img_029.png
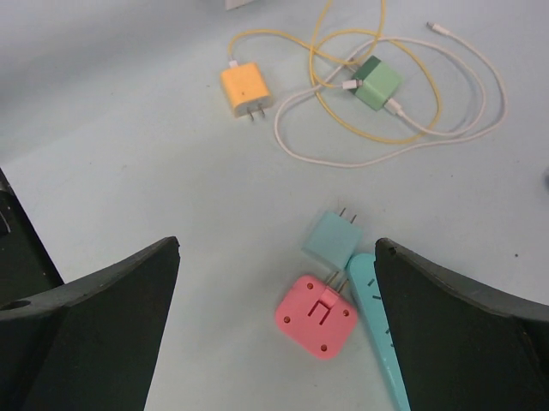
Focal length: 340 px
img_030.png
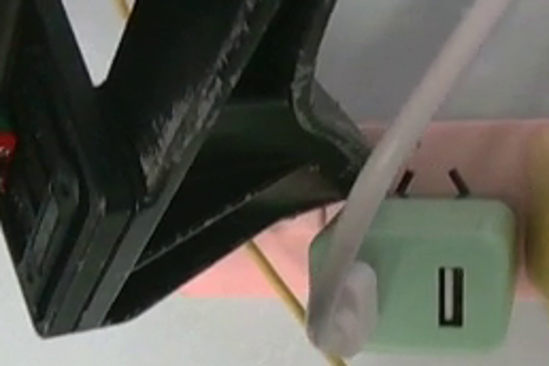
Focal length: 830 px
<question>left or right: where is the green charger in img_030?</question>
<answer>right</answer>
